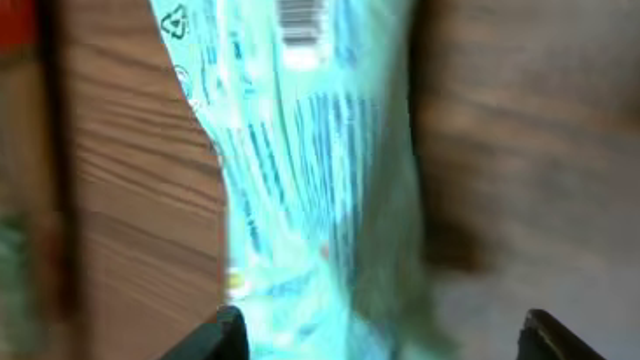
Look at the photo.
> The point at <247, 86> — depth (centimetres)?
About 12.4 centimetres.
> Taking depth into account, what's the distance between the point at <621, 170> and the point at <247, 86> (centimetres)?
About 8.3 centimetres.
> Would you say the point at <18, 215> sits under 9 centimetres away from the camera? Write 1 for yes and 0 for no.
0
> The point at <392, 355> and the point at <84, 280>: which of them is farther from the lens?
The point at <84, 280>.
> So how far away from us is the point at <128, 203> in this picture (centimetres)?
About 22.6 centimetres.
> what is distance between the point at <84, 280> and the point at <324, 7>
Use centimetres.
About 20.3 centimetres.
